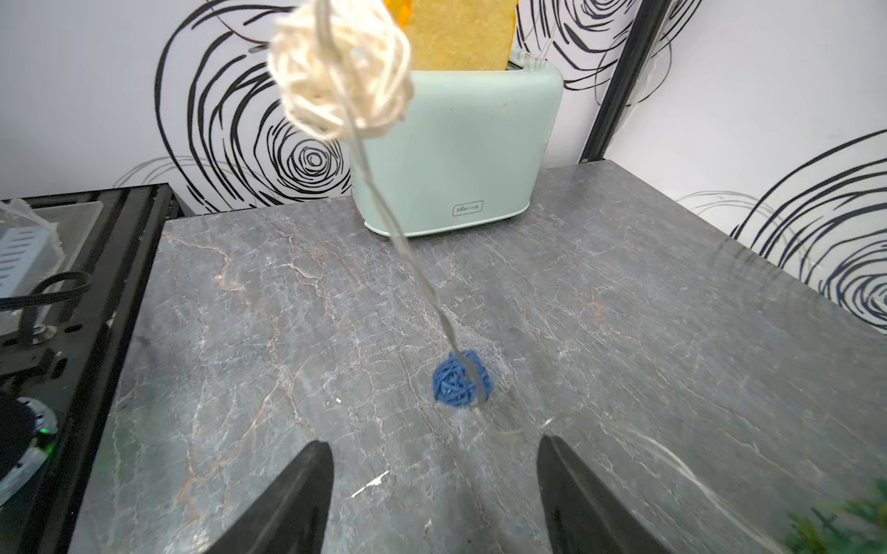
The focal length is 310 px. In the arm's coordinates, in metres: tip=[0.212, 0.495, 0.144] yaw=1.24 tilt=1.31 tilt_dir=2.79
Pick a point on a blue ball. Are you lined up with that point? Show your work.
Blue ball: pixel (462, 379)
Where the gripper would land if lowered vertically: (416, 547)
Gap right in the image ≈ 0.033 m
Gap up in the image ≈ 0.100 m
Image right, in the arm's axes = (cos(yaw), sin(yaw)) = (cos(1.24), sin(1.24)) = (0.325, 0.946)
Image up, in the arm's axes = (-sin(yaw), cos(yaw)) = (-0.946, 0.325)
Move = gap right × image right + gap up × image up = 0.033 × (0.325, 0.946) + 0.100 × (-0.946, 0.325) = (-0.084, 0.064) m
Goal = tip + move = (0.212, 0.495) + (-0.084, 0.064) = (0.128, 0.559) m
Length of the move = √((-0.084)² + 0.064²) = 0.106 m
Lined up (within 0.02 m)? 0.106 ≥ 0.02, so no
